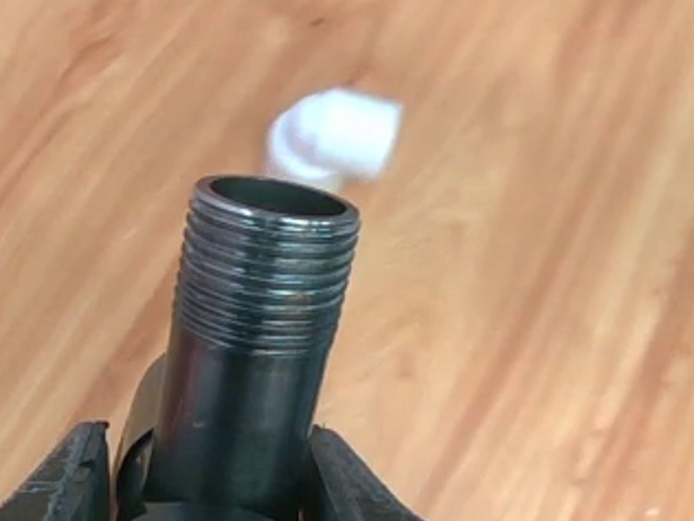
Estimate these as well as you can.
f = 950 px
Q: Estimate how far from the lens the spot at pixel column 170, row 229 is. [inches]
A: It's roughly 16.7 in from the lens.
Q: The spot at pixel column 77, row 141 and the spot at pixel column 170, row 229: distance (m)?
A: They're about 0.061 m apart.
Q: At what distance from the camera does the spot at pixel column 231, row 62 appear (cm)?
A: I'd estimate 46.5 cm.
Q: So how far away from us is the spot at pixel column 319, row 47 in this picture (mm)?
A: About 479 mm.
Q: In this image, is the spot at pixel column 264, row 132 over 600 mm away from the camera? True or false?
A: false
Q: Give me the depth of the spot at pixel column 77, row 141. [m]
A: About 0.431 m.
